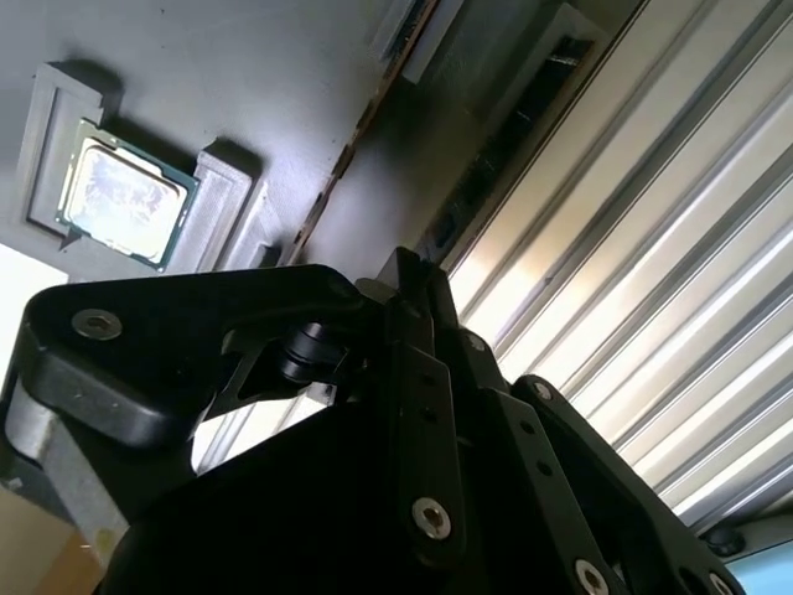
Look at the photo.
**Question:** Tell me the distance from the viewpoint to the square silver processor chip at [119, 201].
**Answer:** 153 mm

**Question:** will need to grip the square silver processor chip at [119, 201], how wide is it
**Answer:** 34 mm

